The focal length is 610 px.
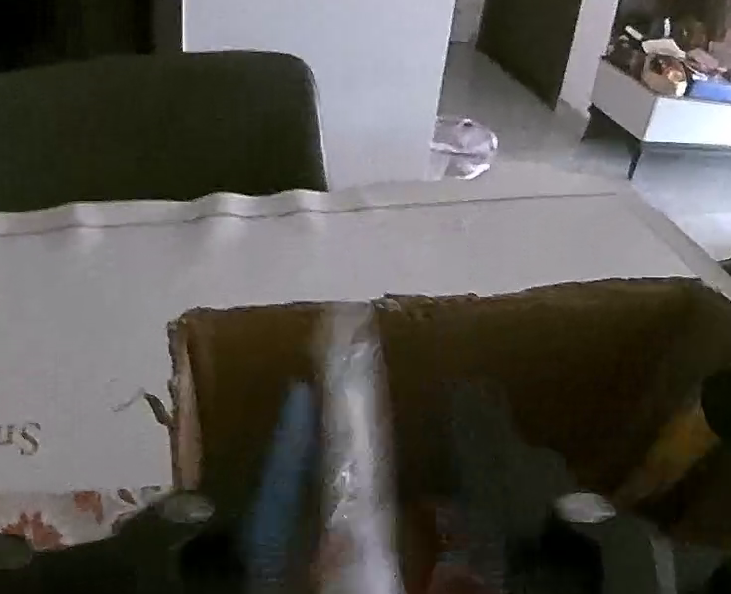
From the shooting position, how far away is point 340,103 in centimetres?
133.5

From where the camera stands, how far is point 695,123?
2103mm

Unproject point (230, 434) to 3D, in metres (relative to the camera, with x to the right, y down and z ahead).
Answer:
(-0.053, 0.054, 0.231)

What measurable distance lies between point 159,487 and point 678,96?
2265 millimetres

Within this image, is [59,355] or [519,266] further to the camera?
[519,266]

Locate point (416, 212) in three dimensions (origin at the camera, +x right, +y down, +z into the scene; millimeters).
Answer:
(47, -78, 555)

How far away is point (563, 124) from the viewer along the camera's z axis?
2.64 m

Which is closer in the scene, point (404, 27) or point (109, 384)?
point (109, 384)

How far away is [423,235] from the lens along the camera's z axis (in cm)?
52.3

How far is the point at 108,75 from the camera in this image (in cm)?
50.0

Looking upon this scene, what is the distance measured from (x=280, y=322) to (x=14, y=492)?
0.22m

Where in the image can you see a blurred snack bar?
(360, 519)

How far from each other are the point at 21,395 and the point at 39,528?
0.10 meters

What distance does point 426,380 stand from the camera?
241 millimetres

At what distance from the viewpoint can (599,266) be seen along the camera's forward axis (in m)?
0.51

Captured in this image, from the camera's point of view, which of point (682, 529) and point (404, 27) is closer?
point (682, 529)

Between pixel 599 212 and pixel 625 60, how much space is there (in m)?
1.93

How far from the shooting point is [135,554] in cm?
7.4
